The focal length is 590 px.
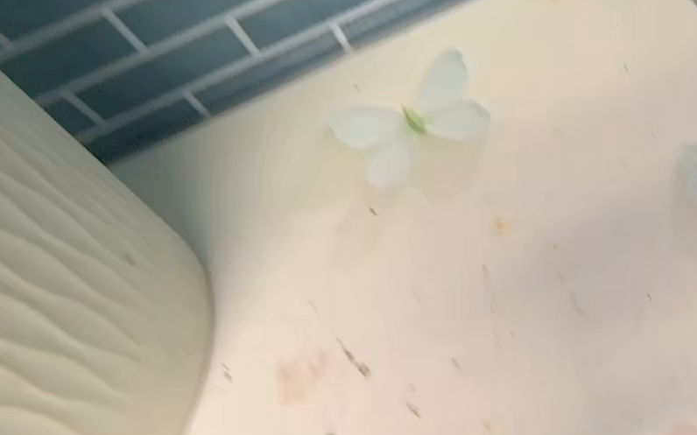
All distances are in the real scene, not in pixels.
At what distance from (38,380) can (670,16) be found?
389 mm

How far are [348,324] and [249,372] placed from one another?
5.8cm

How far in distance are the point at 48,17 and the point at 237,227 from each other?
18.4cm

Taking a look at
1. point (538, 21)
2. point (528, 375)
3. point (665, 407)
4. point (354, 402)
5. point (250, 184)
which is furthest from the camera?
point (250, 184)

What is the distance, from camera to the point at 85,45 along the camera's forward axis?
1.581 ft

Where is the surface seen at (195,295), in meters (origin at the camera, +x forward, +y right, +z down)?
(0.396, -0.081, 0.040)

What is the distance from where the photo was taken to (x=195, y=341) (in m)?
0.382

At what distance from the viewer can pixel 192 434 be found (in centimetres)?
36.8

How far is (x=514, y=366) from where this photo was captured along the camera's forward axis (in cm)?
30.0

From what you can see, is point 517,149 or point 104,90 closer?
point 517,149

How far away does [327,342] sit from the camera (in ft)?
1.173

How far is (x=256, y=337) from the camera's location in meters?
0.381

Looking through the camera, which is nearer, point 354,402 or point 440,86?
point 354,402

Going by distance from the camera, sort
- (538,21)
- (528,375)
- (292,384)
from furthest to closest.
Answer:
(538,21)
(292,384)
(528,375)

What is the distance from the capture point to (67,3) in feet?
1.499

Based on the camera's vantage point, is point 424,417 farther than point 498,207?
No

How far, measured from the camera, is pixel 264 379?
1.194ft

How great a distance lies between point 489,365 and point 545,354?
29 millimetres

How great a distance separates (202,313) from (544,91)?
244 millimetres

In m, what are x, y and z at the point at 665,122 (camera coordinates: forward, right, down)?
(0.323, 0.191, -0.052)

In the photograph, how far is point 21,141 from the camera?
0.307 m

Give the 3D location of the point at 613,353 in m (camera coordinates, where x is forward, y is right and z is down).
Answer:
(0.279, 0.130, 0.065)

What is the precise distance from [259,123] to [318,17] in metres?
0.093
